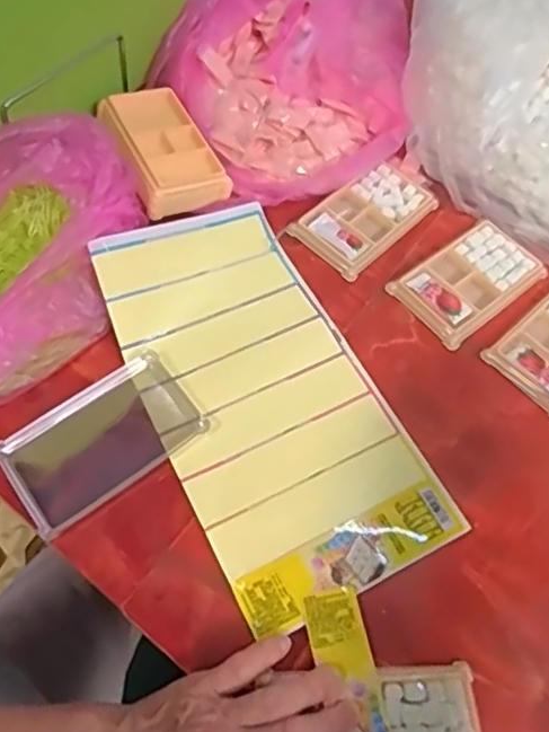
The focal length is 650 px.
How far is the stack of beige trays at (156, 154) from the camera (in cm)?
62.2
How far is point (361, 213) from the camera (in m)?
0.624
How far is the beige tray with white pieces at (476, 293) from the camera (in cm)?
59.6
